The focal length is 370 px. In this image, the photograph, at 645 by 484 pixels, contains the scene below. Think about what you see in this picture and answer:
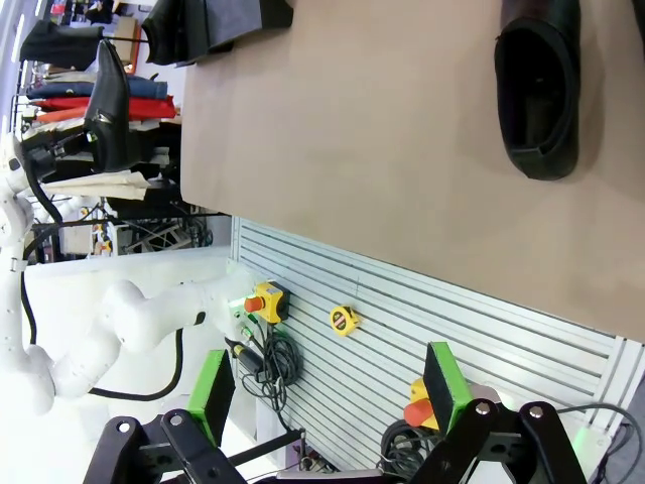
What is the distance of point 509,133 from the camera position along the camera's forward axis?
0.871 feet

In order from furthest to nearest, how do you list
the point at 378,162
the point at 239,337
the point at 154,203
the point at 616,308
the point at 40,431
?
the point at 154,203
the point at 40,431
the point at 239,337
the point at 378,162
the point at 616,308

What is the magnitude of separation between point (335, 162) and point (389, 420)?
51.9 cm

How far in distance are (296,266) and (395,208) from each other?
0.441 metres

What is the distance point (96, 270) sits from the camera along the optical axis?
5.291ft

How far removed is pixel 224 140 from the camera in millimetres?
790

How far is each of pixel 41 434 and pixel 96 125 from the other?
1526 mm

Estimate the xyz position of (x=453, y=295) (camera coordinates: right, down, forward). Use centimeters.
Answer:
(21.0, 7.6, 55.9)

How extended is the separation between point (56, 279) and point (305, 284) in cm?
139.1

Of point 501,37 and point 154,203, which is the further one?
point 154,203

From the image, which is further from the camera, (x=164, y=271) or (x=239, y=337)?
(x=164, y=271)

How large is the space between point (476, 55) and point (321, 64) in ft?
0.867

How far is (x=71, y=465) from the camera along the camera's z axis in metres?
1.260

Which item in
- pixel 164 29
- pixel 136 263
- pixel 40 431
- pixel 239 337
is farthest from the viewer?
pixel 136 263

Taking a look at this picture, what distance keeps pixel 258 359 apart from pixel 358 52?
2.749 feet

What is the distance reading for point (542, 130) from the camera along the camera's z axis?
283mm

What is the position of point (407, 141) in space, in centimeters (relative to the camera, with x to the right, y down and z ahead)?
(10.7, -13.3, 43.6)

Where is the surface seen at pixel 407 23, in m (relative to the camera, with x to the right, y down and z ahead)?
(0.111, -0.291, 0.404)

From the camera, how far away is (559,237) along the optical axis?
310mm

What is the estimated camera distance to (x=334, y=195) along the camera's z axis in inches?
21.48

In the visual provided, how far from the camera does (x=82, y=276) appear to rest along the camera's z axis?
5.102 ft

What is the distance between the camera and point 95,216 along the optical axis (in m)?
2.707

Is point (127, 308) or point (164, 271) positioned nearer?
point (127, 308)
